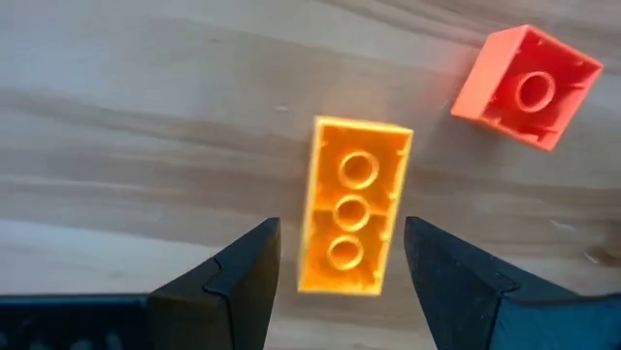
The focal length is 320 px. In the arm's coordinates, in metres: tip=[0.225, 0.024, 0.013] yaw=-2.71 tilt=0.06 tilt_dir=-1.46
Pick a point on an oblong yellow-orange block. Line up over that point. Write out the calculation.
Oblong yellow-orange block: at (353, 206)
Spot straight below the gripper: (345, 222)
Error right in the picture: about 0.003 m
Error up in the picture: about 0.005 m
Picture right, in the arm's axes = (cos(yaw), sin(yaw)) = (cos(-2.71), sin(-2.71)) = (-0.908, -0.418)
Picture up, in the arm's axes = (-sin(yaw), cos(yaw)) = (0.418, -0.908)
Move = error right * picture right + error up * picture up = 0.003 * (-0.908, -0.418) + 0.005 * (0.418, -0.908) = (-0.001, -0.006) m
Goal = tip + move = (0.225, 0.024) + (-0.001, -0.006) = (0.224, 0.018) m
Distance to move = sqrt((-0.001)^2 + (-0.006)^2) = 0.006 m
Lined up before moving (within 0.02 m)? 0.006 < 0.02, so yes
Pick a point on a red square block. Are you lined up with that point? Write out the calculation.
Red square block: at (526, 87)
Spot straight below the gripper: (345, 222)
Error right in the picture: about 0.064 m
Error up in the picture: about 0.048 m
Picture right, in the arm's axes = (cos(yaw), sin(yaw)) = (cos(-2.71), sin(-2.71)) = (-0.908, -0.418)
Picture up, in the arm's axes = (-sin(yaw), cos(yaw)) = (0.418, -0.908)
Move = error right * picture right + error up * picture up = 0.064 * (-0.908, -0.418) + 0.048 * (0.418, -0.908) = (-0.038, -0.070) m
Goal = tip + move = (0.225, 0.024) + (-0.038, -0.070) = (0.187, -0.046) m
Distance to move = sqrt((-0.038)^2 + (-0.070)^2) = 0.080 m
Lined up (within 0.02 m)? 0.080 >= 0.02, so no
